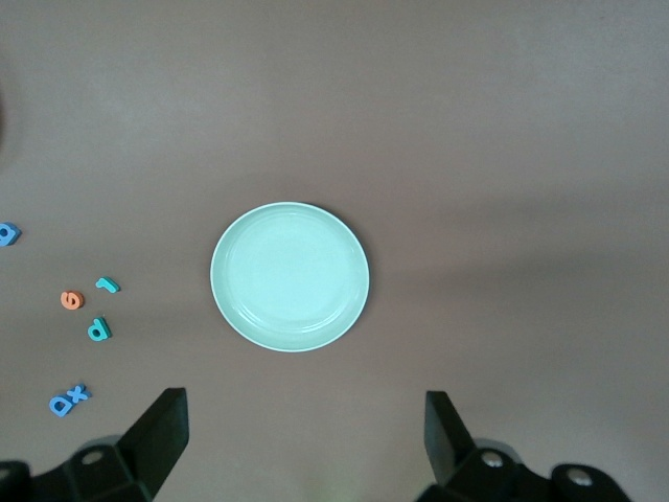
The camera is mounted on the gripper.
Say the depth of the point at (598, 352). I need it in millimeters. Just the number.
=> 549
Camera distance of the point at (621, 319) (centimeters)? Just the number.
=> 53.4
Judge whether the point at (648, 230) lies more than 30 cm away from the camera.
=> yep
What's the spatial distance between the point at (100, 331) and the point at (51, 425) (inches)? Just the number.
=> 7.7
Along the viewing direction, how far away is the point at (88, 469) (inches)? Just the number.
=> 3.9
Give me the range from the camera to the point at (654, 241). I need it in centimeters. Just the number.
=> 50.5
